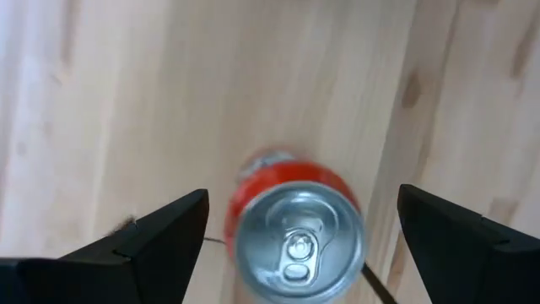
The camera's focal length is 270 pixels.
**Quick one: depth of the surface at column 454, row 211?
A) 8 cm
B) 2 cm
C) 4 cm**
A

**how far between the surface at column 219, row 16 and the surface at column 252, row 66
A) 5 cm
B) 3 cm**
A

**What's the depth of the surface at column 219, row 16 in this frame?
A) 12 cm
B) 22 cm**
B

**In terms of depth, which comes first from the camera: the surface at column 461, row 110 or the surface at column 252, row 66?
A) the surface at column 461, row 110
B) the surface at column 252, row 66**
B

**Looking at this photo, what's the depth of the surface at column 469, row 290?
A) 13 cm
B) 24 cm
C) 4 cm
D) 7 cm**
D

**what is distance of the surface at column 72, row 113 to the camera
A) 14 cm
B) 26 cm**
B

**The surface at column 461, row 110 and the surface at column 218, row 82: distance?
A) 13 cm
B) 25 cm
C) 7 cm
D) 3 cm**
B

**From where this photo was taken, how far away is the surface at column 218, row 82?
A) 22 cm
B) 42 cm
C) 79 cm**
A

